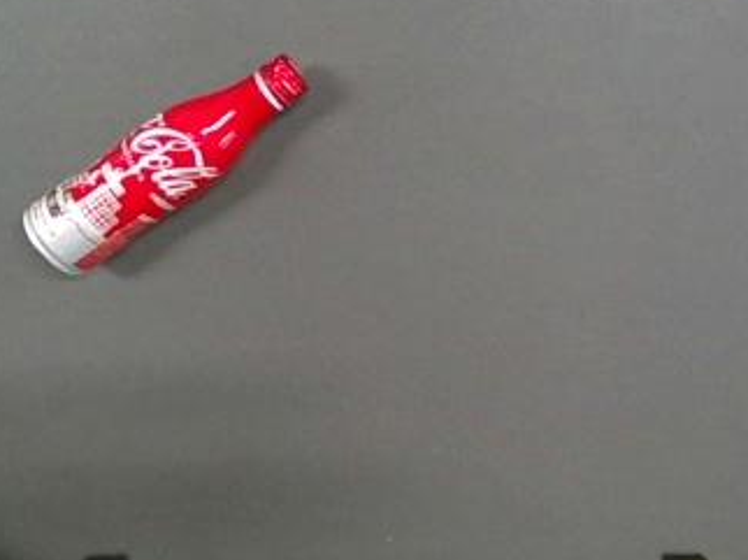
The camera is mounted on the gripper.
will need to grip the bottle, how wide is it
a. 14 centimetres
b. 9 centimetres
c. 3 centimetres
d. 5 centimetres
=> d
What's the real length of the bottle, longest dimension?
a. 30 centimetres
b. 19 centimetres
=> b
